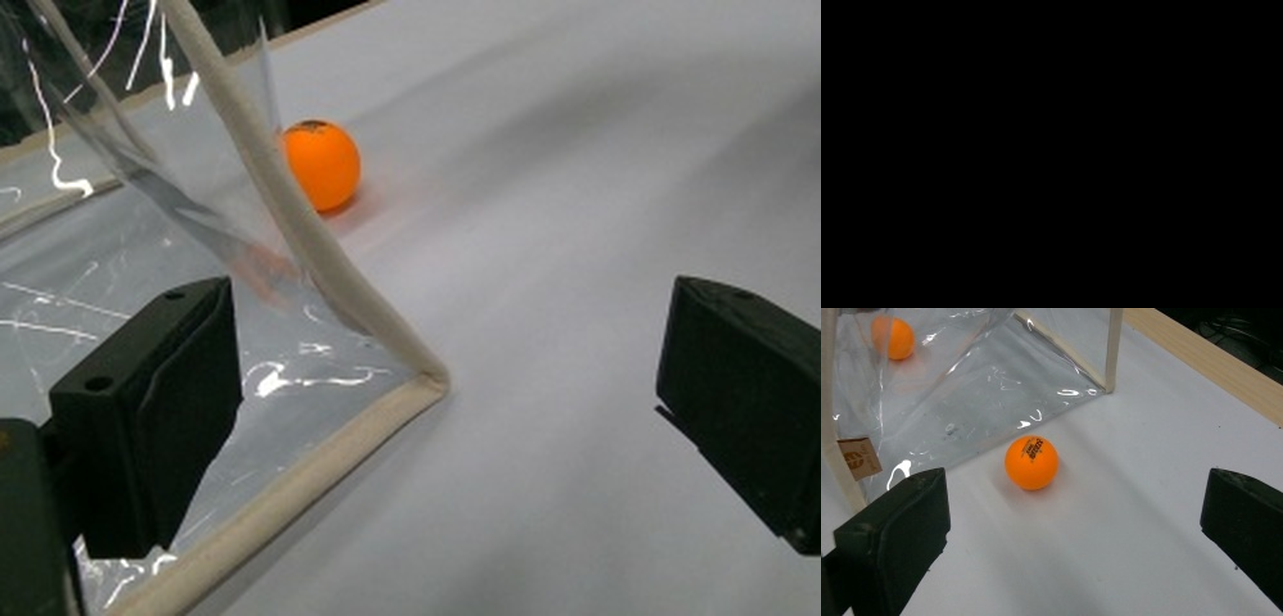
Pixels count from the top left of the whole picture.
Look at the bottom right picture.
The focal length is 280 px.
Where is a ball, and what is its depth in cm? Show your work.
Pixel: (1033, 462)
Endpoints: (1032, 435), (1032, 490)
Span in pixels = 490 - 435 = 55 px
Physical span ≈ 4.0 cm
Distance from the camera = focal length · physical span / span in pixels = 280 · 4.0 / 55 = 20.4 cm
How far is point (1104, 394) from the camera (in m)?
0.284
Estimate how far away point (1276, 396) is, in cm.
32.4
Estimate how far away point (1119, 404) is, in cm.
27.6
